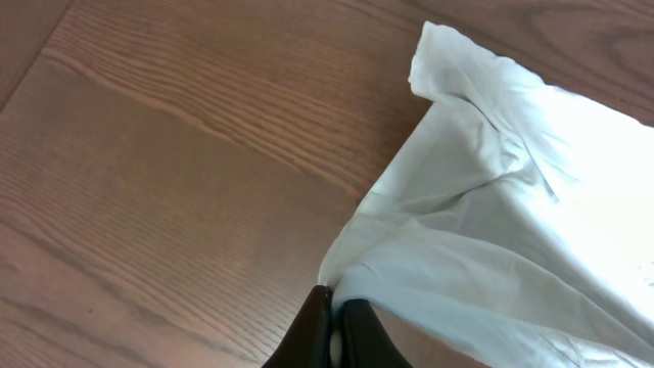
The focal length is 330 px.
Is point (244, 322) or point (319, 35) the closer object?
point (244, 322)

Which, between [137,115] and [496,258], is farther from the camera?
[137,115]

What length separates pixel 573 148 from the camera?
12.00 inches

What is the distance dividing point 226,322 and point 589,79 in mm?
435

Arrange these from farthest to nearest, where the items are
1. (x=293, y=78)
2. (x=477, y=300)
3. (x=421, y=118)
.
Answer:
(x=293, y=78), (x=421, y=118), (x=477, y=300)

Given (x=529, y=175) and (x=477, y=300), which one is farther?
(x=529, y=175)

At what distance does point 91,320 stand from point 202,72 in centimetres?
29.0

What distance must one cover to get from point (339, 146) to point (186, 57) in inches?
8.44

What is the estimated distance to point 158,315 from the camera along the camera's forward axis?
33.0 centimetres

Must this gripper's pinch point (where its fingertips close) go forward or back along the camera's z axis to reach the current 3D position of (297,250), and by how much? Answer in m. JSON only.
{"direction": "forward", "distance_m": 0.233}

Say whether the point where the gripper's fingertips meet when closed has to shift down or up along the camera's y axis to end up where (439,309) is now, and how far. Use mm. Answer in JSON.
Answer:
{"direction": "down", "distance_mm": 76}

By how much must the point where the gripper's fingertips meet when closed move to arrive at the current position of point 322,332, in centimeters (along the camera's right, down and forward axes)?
(0.0, -0.3, -2.7)

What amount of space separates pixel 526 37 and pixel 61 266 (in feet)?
1.812

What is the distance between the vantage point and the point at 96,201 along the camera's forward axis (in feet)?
1.191

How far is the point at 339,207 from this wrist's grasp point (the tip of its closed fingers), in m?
0.238

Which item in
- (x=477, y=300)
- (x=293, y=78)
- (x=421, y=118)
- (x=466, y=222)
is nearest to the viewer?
(x=477, y=300)

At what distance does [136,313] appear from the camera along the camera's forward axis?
33.3cm

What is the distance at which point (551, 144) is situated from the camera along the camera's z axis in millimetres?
307

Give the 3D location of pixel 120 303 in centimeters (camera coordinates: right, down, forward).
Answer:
(-21.5, 12.1, 33.7)

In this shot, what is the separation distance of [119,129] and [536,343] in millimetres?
474

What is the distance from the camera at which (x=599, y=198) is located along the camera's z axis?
30.0 centimetres

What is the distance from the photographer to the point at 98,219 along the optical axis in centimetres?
35.8

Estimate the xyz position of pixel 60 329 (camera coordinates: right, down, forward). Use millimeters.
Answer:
(-277, 149, 339)

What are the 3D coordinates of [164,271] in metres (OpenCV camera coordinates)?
(-0.170, 0.089, 0.339)

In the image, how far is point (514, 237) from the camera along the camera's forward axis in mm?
304

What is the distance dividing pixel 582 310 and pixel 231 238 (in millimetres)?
328

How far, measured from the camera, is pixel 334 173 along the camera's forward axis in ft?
1.115
